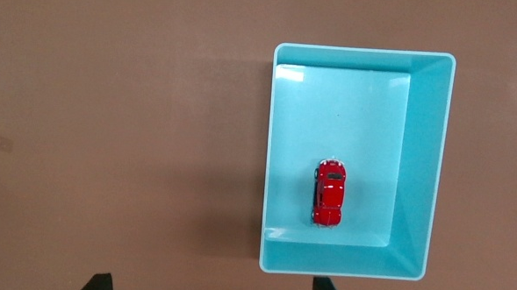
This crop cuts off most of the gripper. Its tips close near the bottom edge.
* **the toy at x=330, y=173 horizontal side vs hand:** right
